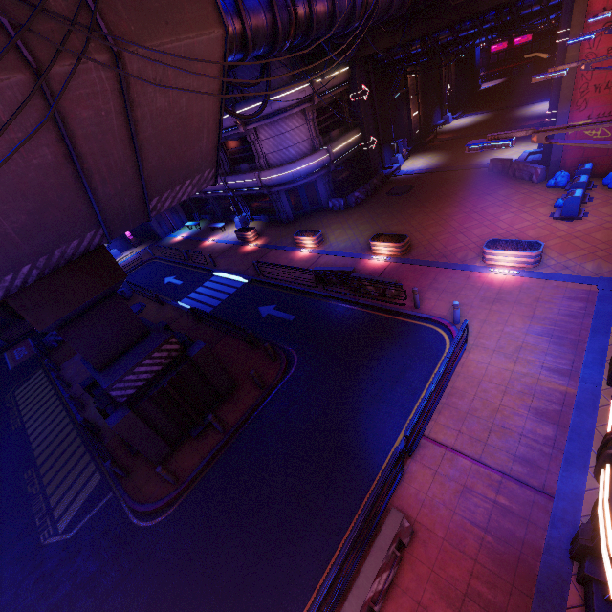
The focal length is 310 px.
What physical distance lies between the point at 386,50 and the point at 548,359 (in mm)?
25719

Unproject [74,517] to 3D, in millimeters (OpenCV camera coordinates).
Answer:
(-8377, 7652, 11055)

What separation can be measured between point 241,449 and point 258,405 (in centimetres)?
178

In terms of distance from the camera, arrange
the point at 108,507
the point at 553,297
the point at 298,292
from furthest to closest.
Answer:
the point at 298,292 → the point at 553,297 → the point at 108,507

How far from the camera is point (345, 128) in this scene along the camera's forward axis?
86.5ft

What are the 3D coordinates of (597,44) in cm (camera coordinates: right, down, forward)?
(1384, -1243, 1455)

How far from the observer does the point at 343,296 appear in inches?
632

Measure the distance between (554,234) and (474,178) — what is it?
9.66 metres

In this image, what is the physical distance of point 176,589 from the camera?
8.38 metres

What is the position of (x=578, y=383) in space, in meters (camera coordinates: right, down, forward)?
(8.12, 2.33, 9.13)

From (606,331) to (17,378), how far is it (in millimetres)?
31322

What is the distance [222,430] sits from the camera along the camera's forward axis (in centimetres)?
1159

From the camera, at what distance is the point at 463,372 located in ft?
34.7

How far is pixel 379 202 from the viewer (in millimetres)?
24375

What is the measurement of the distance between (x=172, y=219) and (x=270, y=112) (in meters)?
19.9

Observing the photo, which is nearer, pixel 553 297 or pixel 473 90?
pixel 553 297

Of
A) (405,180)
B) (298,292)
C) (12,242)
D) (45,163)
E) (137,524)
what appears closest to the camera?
(45,163)

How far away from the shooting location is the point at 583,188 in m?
15.6

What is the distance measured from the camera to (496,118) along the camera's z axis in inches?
1266

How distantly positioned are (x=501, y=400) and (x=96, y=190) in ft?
42.0

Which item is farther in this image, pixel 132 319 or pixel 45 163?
pixel 132 319

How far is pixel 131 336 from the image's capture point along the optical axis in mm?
10641

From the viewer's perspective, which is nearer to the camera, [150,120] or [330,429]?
[150,120]
